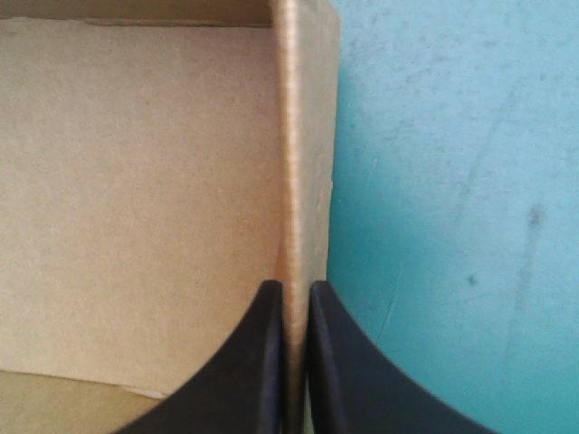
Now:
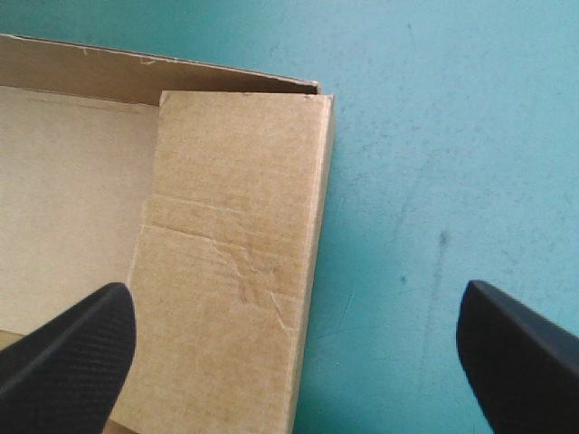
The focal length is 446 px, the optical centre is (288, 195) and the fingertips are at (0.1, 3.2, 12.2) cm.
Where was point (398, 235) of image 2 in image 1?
[463, 213]
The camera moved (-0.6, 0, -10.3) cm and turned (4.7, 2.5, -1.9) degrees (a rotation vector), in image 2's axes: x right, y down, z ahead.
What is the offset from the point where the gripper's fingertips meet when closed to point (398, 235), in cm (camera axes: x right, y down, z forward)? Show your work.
Same point in image 1: (463, 213)
Lens distortion: small
Without the rotation = (463, 213) rotated by (-4.7, -2.5, 1.9) degrees = (441, 255)
Disparity in x = 441 - 398 = 43 px
Pixels from centre = 441 - 288 = 153 px
Depth = (focal length × move right - pixels from centre × move ahead) / disparity = (446 × (-0.6) - 153 × (-10.3)) / 43 = (-267.6 - (-1575.9)) / 43 = 1308.3 / 43 = 30.4 cm
Right of the camera = (x - centre x) × depth / focal length = (398 - 288) × 30.4 / 446 = 7.5 cm
Down from the camera = (y - centre y) × depth / focal length = (235 - 195) × 30.4 / 446 = 2.7 cm
From the fingertips = (right, down, depth) - fingertips = (7.5, 2.7, 30.4) - (0.1, 3.2, 12.2) = (7.4, -0.5, 18.2) cm
Between the fingers? no
